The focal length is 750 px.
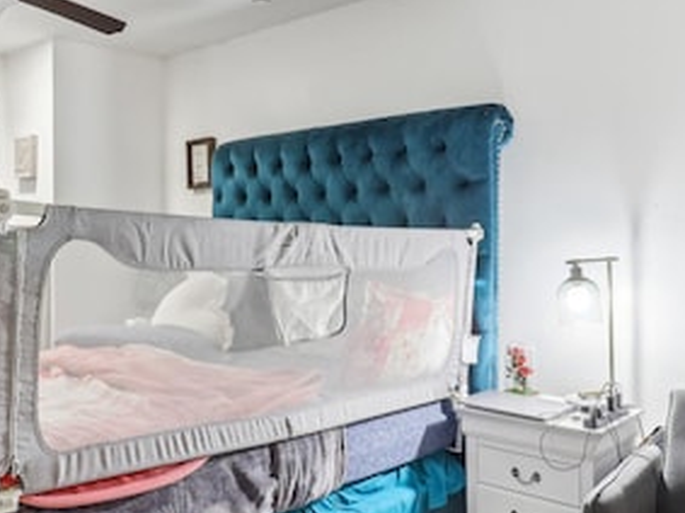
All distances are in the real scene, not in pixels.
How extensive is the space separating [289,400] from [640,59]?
74.0 inches

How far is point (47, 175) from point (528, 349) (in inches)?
114

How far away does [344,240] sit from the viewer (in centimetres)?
250

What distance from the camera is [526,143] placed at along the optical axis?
10.7ft

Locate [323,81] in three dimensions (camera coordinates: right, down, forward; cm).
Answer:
(-11, -93, 394)

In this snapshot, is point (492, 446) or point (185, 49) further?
point (185, 49)

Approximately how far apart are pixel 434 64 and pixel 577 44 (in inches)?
26.5

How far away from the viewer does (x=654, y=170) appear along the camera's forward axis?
2.93 m

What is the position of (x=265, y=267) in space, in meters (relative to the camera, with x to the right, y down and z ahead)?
(-0.23, 0.03, 2.19)

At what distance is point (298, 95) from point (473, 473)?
7.09ft

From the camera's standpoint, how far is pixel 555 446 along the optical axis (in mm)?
2732

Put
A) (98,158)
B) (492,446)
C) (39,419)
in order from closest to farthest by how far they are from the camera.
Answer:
(39,419), (492,446), (98,158)

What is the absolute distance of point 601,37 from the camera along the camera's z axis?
3.05 meters

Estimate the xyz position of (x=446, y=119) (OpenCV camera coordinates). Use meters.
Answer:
(0.45, -0.60, 3.30)

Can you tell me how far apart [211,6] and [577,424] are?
2.65 metres

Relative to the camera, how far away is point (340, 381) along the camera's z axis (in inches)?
101

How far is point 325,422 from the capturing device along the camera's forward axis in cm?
249

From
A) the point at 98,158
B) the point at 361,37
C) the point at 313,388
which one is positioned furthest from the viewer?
the point at 98,158

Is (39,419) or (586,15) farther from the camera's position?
(586,15)

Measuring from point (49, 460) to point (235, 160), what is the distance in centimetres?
265

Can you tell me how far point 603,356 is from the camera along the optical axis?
3.07 meters

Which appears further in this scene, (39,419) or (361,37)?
(361,37)

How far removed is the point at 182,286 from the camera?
2.01 meters
